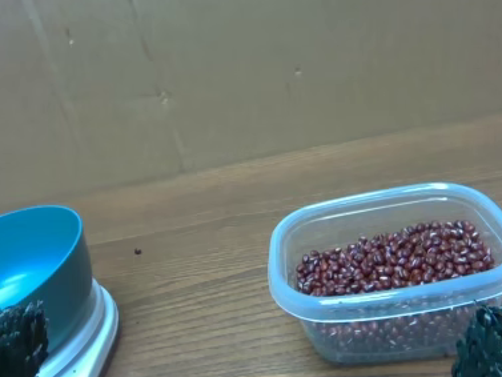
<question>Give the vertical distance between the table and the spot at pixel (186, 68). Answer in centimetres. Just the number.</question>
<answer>14.9</answer>
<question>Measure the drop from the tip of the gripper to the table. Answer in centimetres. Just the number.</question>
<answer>18.1</answer>
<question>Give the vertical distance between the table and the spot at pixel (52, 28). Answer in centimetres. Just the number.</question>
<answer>23.9</answer>
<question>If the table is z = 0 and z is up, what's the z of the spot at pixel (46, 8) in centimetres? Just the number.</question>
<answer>26.4</answer>
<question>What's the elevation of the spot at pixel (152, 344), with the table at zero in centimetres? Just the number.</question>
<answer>0.0</answer>
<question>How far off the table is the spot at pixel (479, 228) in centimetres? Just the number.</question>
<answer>5.4</answer>
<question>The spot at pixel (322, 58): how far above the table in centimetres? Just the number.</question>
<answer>12.2</answer>
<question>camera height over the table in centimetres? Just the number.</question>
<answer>25.2</answer>
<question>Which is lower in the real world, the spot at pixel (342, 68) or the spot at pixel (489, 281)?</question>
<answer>spot at pixel (489, 281)</answer>
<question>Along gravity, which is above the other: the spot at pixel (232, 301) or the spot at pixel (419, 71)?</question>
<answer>spot at pixel (419, 71)</answer>
